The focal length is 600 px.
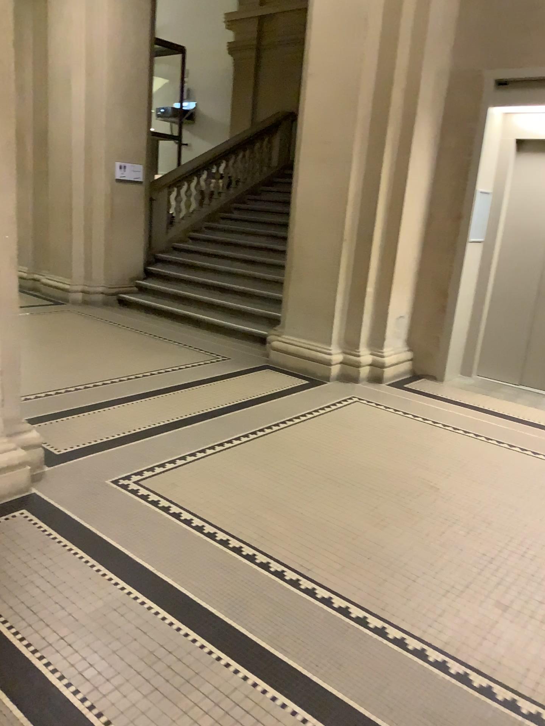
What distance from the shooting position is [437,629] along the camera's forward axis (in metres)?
2.24

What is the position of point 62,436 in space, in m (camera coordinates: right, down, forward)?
(-1.26, 0.49, 3.63)

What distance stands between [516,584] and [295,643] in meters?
1.07

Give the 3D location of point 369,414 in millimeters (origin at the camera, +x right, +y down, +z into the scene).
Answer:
(732, 443, 4531)

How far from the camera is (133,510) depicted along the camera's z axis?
2895 mm

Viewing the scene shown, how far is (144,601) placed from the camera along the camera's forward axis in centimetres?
226

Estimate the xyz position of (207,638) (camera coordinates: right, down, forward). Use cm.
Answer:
(-22, 99, 210)

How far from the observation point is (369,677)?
1.99m

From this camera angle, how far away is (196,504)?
3.01 metres

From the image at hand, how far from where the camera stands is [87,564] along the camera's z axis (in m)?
2.44

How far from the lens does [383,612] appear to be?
7.62 ft

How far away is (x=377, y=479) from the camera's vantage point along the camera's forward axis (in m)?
3.46

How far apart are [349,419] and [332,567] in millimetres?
1876

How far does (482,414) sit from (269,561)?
276 centimetres

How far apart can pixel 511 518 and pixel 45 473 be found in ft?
7.98

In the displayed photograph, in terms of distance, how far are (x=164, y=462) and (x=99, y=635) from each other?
1432mm

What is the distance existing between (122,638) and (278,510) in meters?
1.11

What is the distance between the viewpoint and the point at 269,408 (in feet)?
14.7
